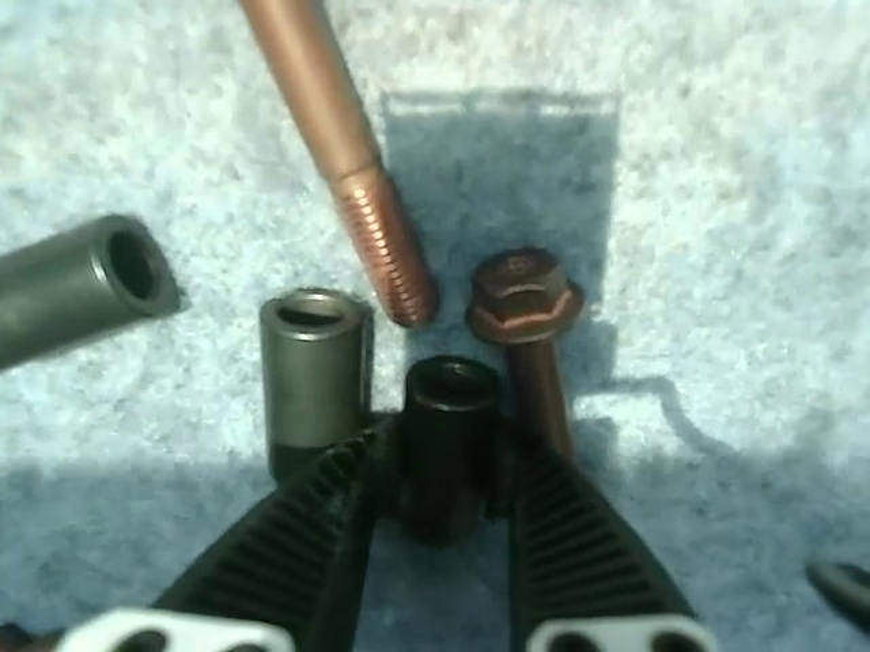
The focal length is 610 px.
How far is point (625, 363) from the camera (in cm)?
12.0
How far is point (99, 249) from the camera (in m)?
0.093
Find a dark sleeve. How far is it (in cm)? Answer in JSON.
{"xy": [447, 455], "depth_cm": 10.9}
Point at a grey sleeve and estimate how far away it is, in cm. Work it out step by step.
Location: (314, 363)
Edges: (314, 288), (314, 458)
Span in the image = 458 - 288 = 170 px
Actual span ≈ 3.1 cm
Depth = focal length * actual span / span in the image = 610 * 3.1 / 170 = 11.1 cm
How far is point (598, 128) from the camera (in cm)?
9.9
